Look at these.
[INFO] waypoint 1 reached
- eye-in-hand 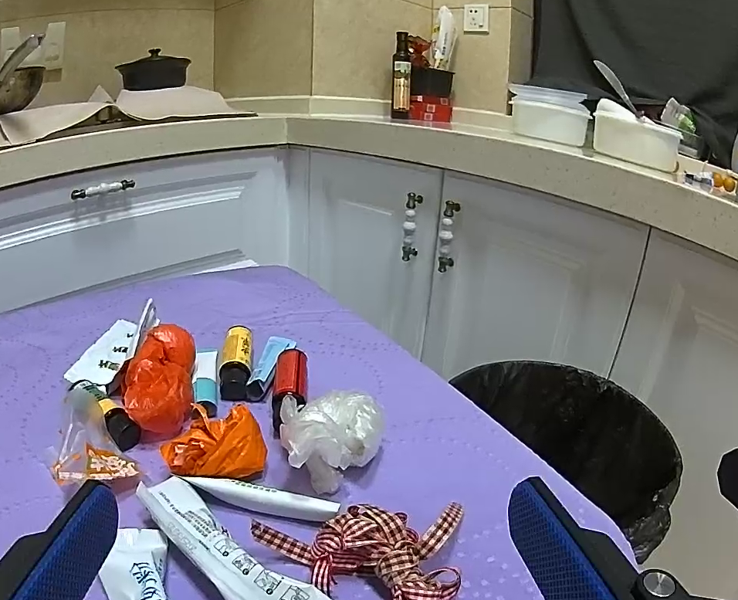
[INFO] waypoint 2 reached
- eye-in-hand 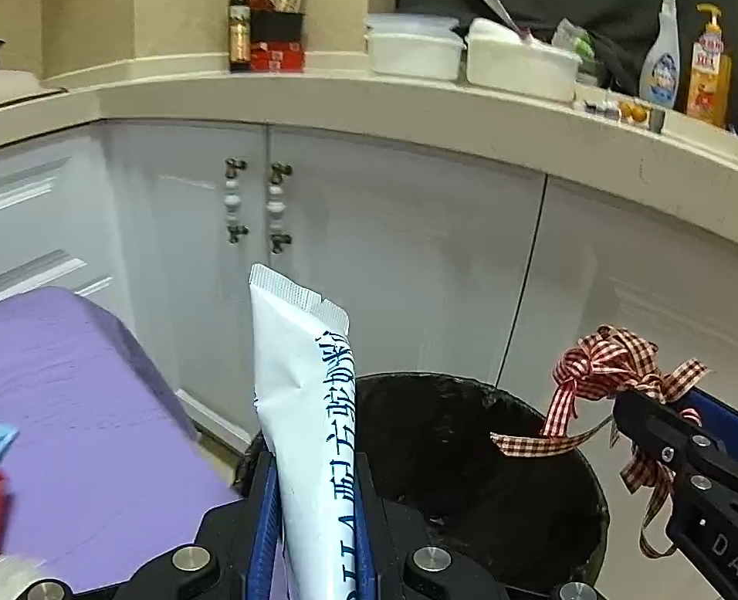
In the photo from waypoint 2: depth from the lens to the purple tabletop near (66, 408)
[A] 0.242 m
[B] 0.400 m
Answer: A
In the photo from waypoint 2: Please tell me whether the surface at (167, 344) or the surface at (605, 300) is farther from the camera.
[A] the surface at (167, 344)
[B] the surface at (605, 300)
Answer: A
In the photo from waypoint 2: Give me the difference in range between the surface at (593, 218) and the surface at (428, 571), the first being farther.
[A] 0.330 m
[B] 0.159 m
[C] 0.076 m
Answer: A
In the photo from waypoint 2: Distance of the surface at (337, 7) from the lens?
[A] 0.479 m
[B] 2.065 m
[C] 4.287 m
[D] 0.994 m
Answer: D
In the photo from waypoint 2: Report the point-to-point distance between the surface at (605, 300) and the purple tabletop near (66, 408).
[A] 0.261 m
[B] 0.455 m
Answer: B
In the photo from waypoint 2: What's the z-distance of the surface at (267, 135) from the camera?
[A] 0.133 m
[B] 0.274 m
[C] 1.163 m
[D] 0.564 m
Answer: D
